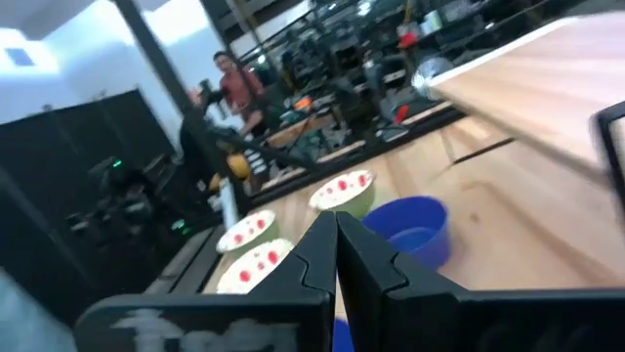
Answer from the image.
Query: How far should I advance the hand so its fingertips are level with the round speckled bowl at x=261, y=259, in metres?
Result: 0.306 metres
Query: If I'm looking through this camera, how far away is the blue bowl at x=408, y=220, in metres?
Result: 0.423 metres
Query: Lining up with the round speckled bowl at x=261, y=259 — what's the left/right and up/down move for the gripper, in metres?
Result: Left 0.086 metres / down 0.228 metres
